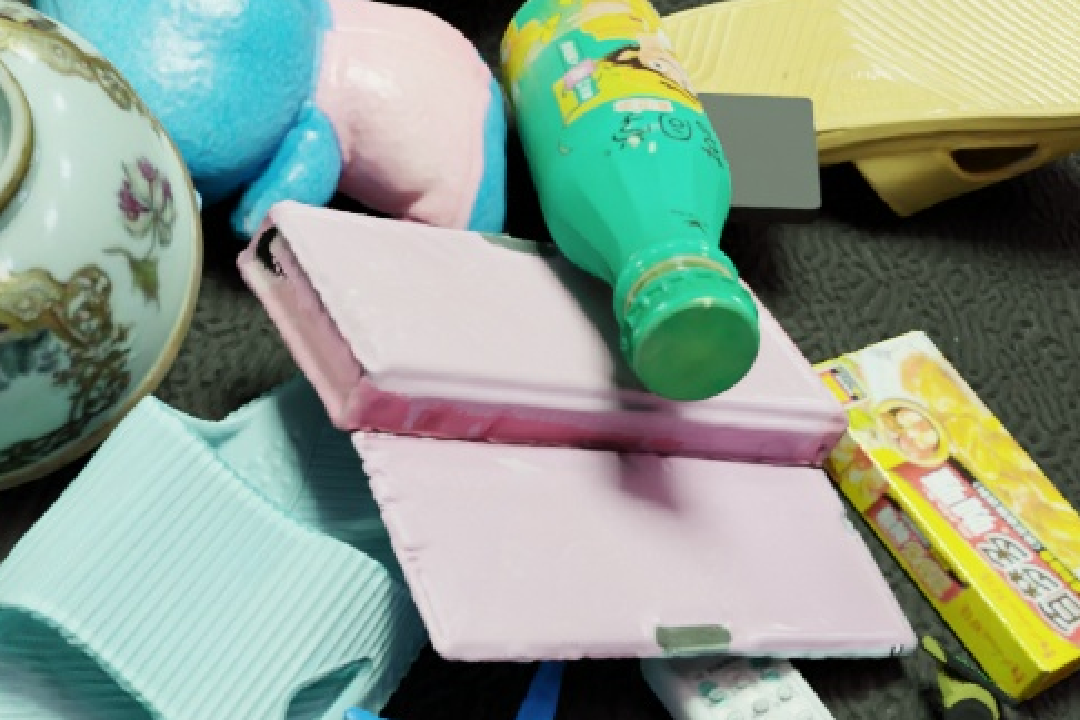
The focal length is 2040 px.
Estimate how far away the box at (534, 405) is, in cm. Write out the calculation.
Opposite edges: (241, 256), (908, 647)
Real size ≈ 26.6 cm
Apparent size = √((908 − 241)² + (647 − 256)²) = 773 px
Depth = focal length × real size ÷ apparent size = 2040 × 26.6 ÷ 773 = 70.2 cm
